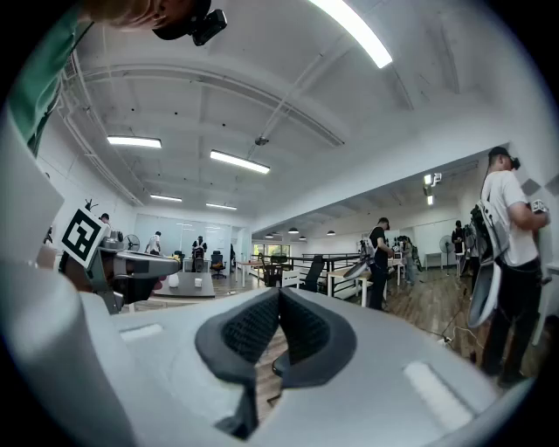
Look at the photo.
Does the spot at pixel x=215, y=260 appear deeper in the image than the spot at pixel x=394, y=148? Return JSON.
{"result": true}
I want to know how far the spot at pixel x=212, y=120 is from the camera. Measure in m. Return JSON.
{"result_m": 2.19}
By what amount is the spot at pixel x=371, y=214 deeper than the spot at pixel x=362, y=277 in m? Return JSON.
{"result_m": 3.70}
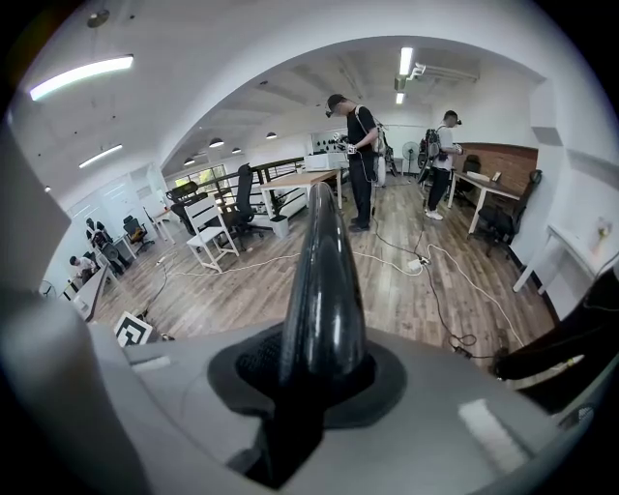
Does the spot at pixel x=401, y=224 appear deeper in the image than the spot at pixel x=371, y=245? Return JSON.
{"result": true}
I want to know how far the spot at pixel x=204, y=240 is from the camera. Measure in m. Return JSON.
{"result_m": 1.45}
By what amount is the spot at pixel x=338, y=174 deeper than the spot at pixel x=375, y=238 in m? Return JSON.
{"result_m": 0.64}
